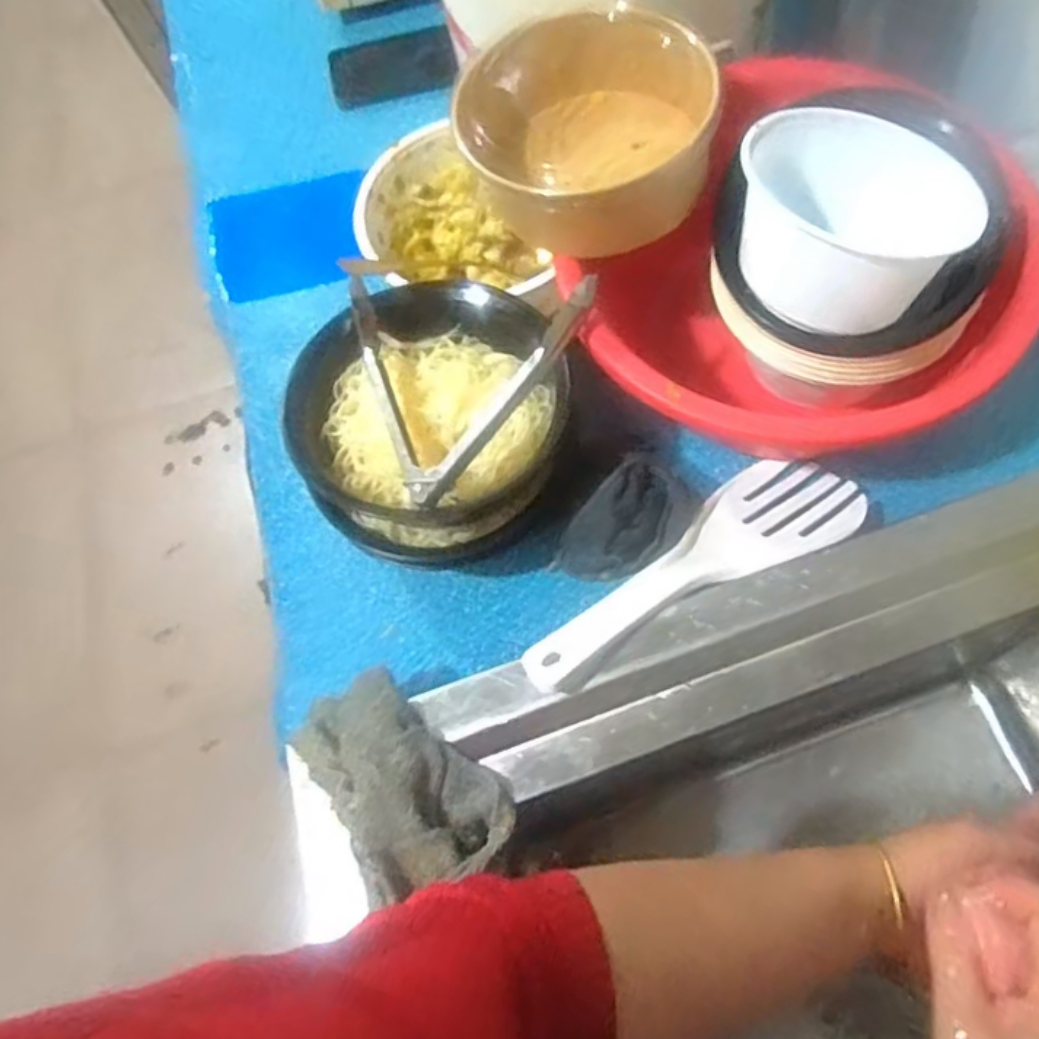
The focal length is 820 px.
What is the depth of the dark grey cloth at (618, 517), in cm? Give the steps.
Endpoints: (568, 575), (672, 471)
Actual span: about 9.4 cm
Span in pixels = sqrt((672 - 568)^2 + (575 - 471)^2) = 147 px
Depth = focal length * actual span / span in pixels = 820 * 9.4 / 147 = 52.4 cm
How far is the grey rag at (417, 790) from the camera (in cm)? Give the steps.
Endpoints: (364, 673), (464, 878)
Actual span: about 12.4 cm
Span in pixels = sqrt((464 - 364)^2 + (878 - 673)^2) = 228 px
Depth = focal length * actual span / span in pixels = 820 * 12.4 / 228 = 44.6 cm
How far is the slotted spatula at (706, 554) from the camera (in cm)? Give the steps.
Endpoints: (521, 663), (855, 482)
Actual span: about 23.6 cm
Span in pixels = sqrt((855 - 521)^2 + (663 - 482)^2) = 380 px
Depth = focal length * actual span / span in pixels = 820 * 23.6 / 380 = 50.9 cm
